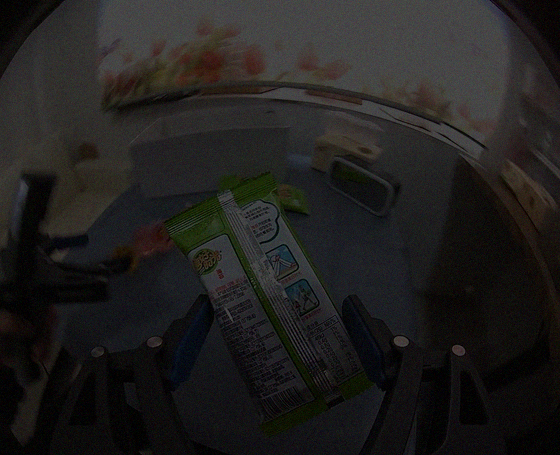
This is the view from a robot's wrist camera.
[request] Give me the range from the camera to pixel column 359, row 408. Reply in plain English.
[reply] Roughly 152 millimetres from the viewpoint.
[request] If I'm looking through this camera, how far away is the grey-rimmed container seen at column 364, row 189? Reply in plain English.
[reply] Roughly 351 millimetres from the viewpoint.
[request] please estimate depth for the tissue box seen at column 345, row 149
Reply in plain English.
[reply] The camera is 388 millimetres from the tissue box seen at column 345, row 149.
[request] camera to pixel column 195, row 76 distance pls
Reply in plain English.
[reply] Somewhere near 465 millimetres.
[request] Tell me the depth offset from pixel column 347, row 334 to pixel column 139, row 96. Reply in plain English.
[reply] 417 millimetres more distance.
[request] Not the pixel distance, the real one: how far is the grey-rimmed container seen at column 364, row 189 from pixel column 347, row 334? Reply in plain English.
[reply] Somewhere around 312 millimetres.
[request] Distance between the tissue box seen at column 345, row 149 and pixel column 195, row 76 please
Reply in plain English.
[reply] Straight line: 490 millimetres.
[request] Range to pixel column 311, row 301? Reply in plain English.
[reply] 106 millimetres.
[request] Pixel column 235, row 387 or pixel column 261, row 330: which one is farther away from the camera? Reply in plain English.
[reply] Pixel column 235, row 387 is further away.
